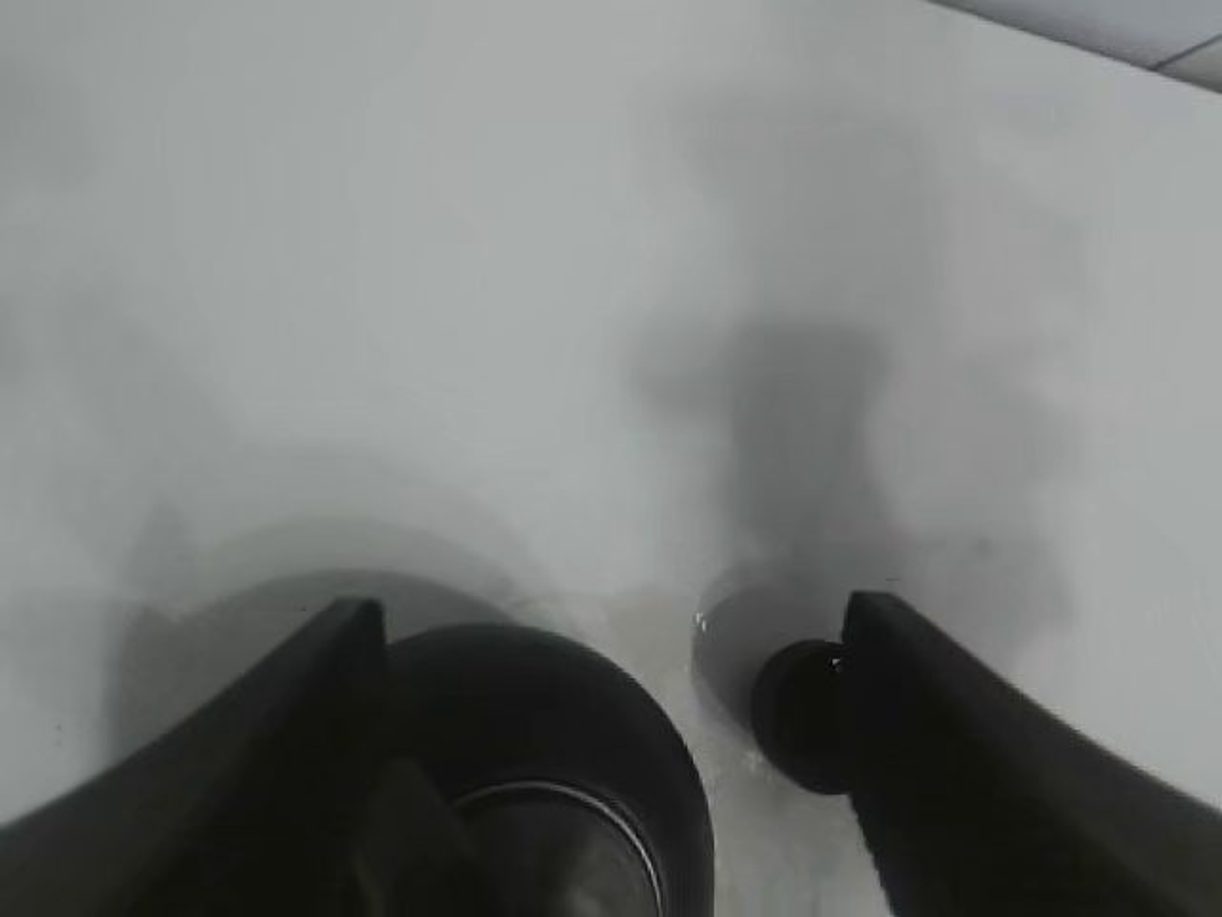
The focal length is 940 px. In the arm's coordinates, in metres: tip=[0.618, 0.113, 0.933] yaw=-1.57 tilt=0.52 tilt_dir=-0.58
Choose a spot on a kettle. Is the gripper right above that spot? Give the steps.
Kettle: pixel (556, 767)
Where the gripper would land: (402, 541)
Error right in the image ≈ 0.032 m
Error up in the image ≈ -0.054 m
Image right, in the arm's axes = (cos(yaw), sin(yaw)) = (cos(-1.57), sin(-1.57)) = (0.001, -1.000)
Image up, in the arm's axes = (-sin(yaw), cos(yaw)) = (1.000, 0.001)
Move = error right · image right + error up · image up = 0.032 · (0.001, -1.000) + (-0.054) · (1.000, 0.001) = (-0.054, -0.032) m
Target = tip + move = (0.618, 0.113) + (-0.054, -0.032) = (0.564, 0.081) m
Length of the move = √((-0.054)² + (-0.032)²) = 0.063 m
Lined up (within 0.02 m)? 0.063 ≥ 0.02, so no
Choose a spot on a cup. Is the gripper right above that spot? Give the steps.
Cup: pixel (802, 717)
Where the gripper would land: (402, 541)
Error right in the image ≈ 0.147 m
Error up in the image ≈ -0.065 m
Image right, in the arm's axes = (cos(yaw), sin(yaw)) = (cos(-1.57), sin(-1.57)) = (0.001, -1.000)
Image up, in the arm's axes = (-sin(yaw), cos(yaw)) = (1.000, 0.001)
Move = error right · image right + error up · image up = 0.147 · (0.001, -1.000) + (-0.065) · (1.000, 0.001) = (-0.065, -0.147) m
Target = tip + move = (0.618, 0.113) + (-0.065, -0.147) = (0.553, -0.034) m
Length of the move = √((-0.065)² + (-0.147)²) = 0.161 m
Lined up (within 0.02 m)? 0.161 ≥ 0.02, so no
